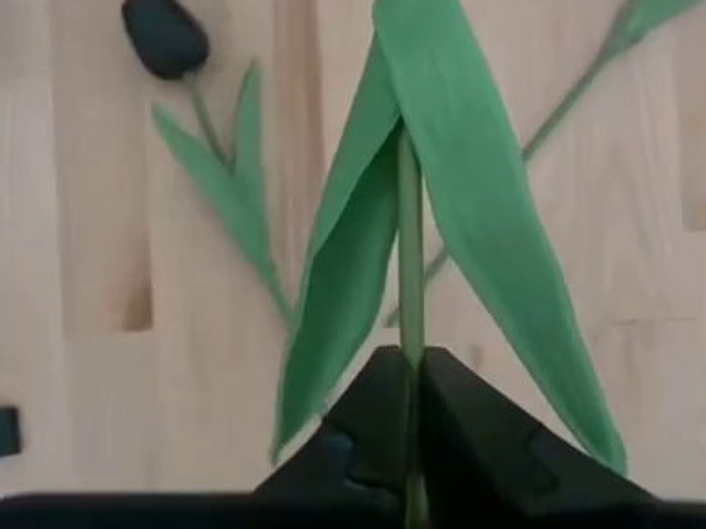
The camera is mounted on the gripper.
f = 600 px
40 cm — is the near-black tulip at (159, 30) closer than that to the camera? Yes.
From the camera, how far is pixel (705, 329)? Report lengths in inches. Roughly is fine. Its depth is about 12 in.
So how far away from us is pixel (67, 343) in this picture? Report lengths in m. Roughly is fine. That's 0.30 m.
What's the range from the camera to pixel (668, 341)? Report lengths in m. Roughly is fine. Roughly 0.31 m from the viewpoint.
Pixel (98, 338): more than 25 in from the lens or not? No.
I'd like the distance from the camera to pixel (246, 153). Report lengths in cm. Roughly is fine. The camera is 30 cm from pixel (246, 153).
